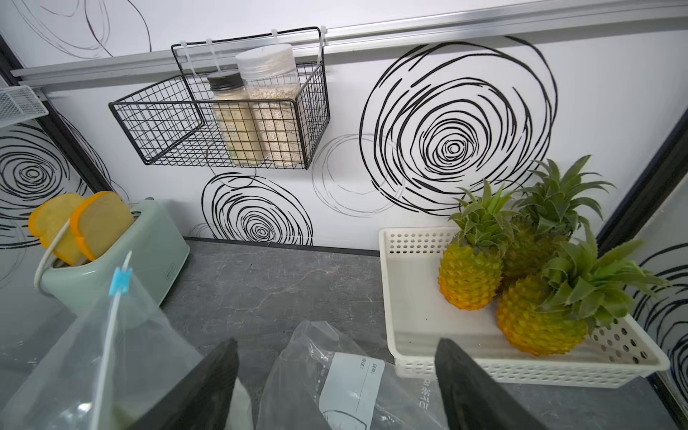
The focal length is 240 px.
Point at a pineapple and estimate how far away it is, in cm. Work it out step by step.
Pixel: (471, 258)
Edge pixels: (465, 309), (489, 184)
Size in the image = √((489 - 465)² + (309 - 184)²) = 127 px
True size ≈ 20.8 cm
Depth = focal length · true size / size in the image = 240 · 20.8 / 127 = 39.3 cm
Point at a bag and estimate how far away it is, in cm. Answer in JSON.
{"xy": [330, 387], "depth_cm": 33.3}
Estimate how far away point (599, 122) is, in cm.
37.4
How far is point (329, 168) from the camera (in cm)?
52.0
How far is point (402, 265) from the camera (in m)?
0.54
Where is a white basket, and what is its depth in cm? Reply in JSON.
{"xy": [617, 354], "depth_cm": 34.1}
